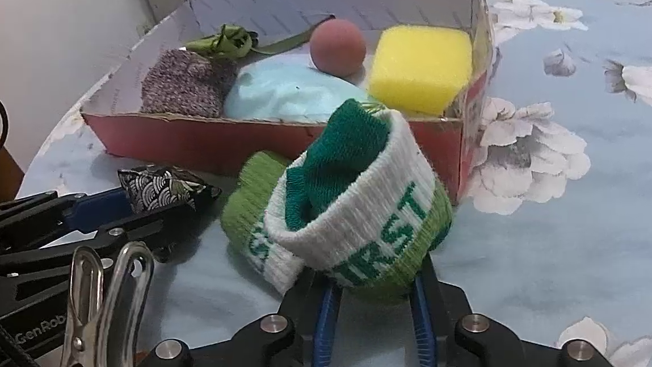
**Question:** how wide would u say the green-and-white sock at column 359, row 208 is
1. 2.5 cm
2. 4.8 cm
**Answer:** 2

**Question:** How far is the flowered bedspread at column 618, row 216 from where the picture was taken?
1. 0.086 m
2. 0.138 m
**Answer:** 2

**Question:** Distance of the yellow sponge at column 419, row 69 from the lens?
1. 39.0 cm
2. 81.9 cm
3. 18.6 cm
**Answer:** 3

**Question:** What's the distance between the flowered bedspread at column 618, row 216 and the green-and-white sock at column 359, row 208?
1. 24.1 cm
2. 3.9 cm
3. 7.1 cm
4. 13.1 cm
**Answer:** 4

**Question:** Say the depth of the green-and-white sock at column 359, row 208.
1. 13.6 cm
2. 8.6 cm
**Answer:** 2

